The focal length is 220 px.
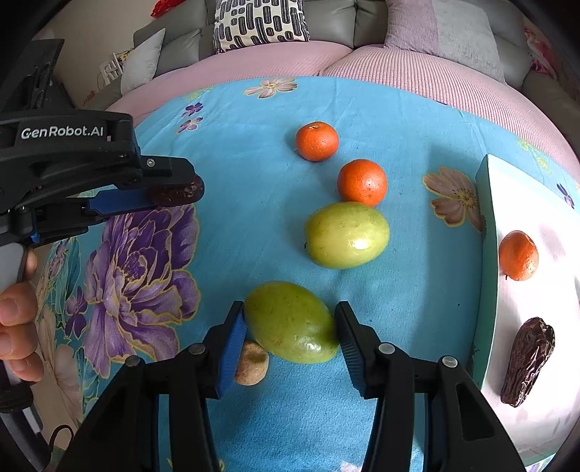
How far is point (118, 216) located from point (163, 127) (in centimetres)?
18.9

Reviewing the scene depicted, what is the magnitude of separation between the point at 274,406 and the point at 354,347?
0.061 metres

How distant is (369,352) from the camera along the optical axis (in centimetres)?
7.4

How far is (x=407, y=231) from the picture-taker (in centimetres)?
13.7

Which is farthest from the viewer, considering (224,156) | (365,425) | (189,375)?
(224,156)

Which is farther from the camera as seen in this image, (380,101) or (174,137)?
(174,137)

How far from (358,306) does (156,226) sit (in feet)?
0.582

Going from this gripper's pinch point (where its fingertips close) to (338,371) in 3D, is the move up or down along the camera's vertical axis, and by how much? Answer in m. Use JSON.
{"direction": "down", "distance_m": 0.029}

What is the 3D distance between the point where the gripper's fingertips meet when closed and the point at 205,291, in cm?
5.9

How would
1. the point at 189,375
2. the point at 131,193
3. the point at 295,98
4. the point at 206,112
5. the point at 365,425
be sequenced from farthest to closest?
the point at 206,112
the point at 295,98
the point at 131,193
the point at 365,425
the point at 189,375

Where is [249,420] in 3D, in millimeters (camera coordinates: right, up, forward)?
(-22, -96, 97)

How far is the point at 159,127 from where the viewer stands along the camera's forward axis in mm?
289

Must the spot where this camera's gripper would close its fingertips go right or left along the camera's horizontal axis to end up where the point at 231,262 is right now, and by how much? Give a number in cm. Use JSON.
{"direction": "left", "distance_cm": 4.0}

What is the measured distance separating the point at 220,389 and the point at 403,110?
30.7 cm

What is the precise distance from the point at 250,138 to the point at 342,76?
0.899 ft

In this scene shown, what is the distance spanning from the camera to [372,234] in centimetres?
11.2

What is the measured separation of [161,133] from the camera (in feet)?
0.894

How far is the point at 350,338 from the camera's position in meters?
0.085

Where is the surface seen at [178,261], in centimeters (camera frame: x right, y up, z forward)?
(-8.4, -0.9, 15.5)

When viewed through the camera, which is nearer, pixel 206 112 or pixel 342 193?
pixel 342 193

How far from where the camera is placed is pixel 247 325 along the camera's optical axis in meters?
0.106

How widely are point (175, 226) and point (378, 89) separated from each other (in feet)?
1.024

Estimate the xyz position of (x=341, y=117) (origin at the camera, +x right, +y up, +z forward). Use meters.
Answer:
(0.059, 0.149, 0.213)

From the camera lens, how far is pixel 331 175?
173 millimetres

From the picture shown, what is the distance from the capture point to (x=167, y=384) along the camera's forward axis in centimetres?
6.0

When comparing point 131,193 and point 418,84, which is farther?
point 418,84

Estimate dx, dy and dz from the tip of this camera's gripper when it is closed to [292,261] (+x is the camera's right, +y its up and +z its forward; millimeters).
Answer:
(1, 29, 12)
